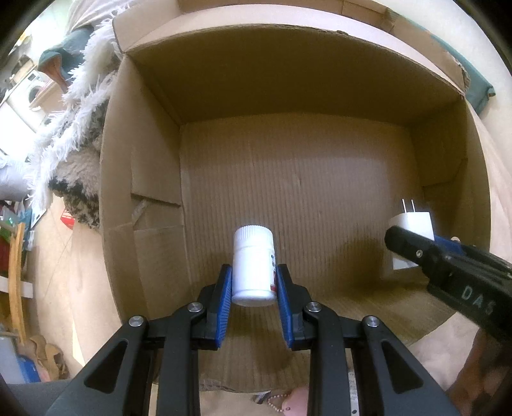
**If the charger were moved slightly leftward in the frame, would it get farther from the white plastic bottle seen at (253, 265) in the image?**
no

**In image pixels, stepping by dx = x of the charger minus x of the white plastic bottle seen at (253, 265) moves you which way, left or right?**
right

